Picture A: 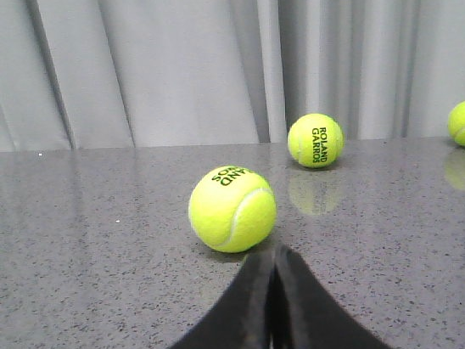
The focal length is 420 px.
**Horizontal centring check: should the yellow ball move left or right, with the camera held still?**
Left.

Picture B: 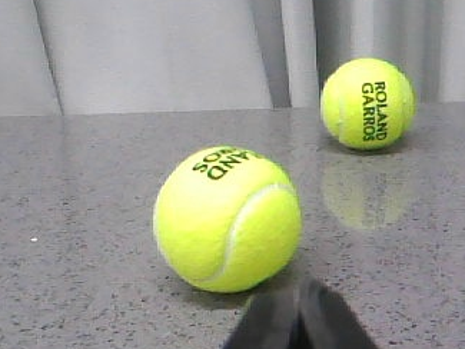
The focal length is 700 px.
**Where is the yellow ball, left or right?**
Right.

